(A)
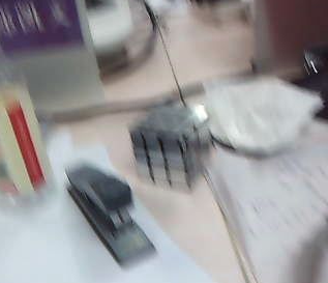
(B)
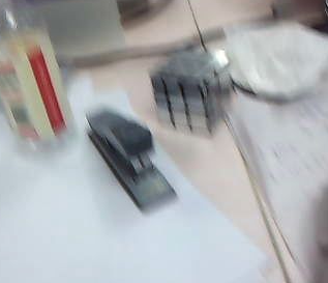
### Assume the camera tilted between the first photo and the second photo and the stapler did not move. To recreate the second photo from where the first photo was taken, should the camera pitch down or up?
Down.

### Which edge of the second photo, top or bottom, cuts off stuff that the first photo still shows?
Top.

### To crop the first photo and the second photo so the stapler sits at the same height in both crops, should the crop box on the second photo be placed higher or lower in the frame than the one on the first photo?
Higher.

